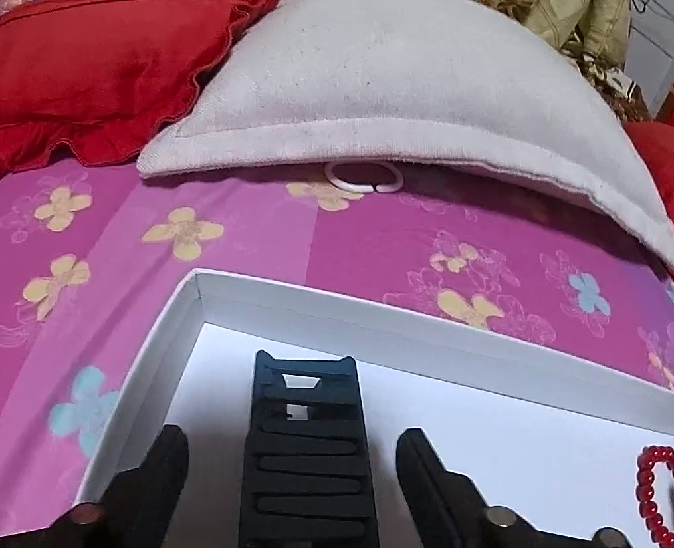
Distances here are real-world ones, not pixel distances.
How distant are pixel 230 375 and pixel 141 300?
0.055m

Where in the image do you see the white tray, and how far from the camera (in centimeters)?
(463,342), 16.0 centimeters

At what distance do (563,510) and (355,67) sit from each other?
0.835ft

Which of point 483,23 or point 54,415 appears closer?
point 54,415

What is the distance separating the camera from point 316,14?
0.244 meters

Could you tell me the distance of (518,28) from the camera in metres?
0.291

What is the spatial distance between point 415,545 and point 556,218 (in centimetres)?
27.0

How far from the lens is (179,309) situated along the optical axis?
5.62 inches

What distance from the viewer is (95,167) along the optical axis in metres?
0.231

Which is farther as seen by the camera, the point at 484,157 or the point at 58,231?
the point at 484,157

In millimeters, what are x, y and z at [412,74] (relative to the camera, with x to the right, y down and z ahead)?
(47, -121, 224)

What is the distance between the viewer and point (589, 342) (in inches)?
8.55

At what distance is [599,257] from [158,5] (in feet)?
1.283

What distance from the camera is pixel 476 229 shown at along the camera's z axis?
0.257 meters

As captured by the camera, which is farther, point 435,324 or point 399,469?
point 435,324

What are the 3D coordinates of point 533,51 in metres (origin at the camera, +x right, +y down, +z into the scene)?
(0.156, -0.179, 0.261)

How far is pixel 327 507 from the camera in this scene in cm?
7.9

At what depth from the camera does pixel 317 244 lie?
217 millimetres
